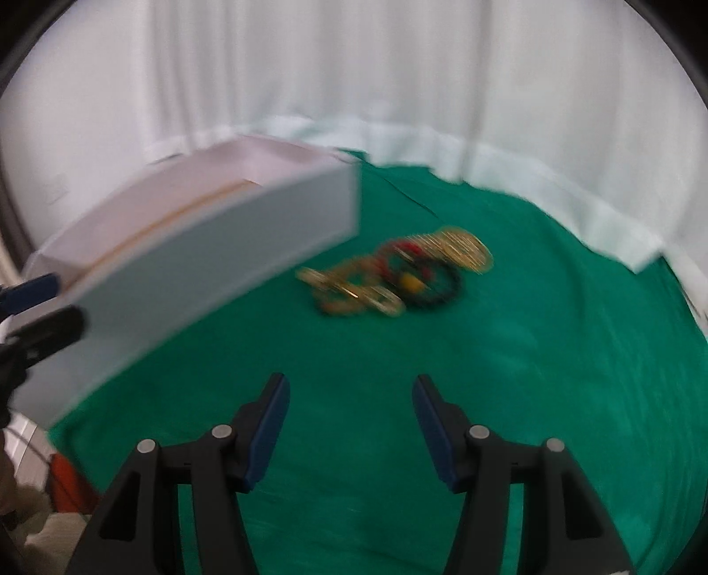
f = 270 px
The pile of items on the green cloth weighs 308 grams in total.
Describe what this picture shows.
A black two-fingered gripper reaches over a green cloth with a small pile of gold, red and black jewelry-like items on it, beside an open white box and in front of a white curtain.

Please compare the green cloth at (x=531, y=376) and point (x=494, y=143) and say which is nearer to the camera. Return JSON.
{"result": "green cloth at (x=531, y=376)"}

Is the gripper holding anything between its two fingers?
No, there is nothing between the fingers.

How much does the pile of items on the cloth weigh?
308 grams

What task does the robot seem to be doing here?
Picking up small jewelry-like items

